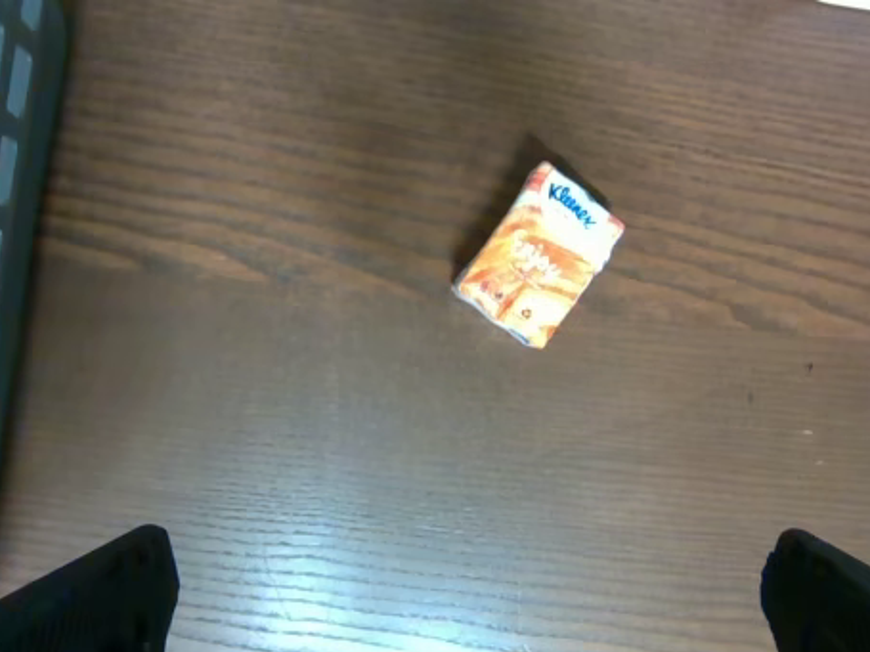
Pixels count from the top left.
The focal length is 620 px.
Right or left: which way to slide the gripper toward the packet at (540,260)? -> Right.
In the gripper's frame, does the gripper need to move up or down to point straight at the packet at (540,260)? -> Down.
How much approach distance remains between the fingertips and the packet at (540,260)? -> 8.1 inches.
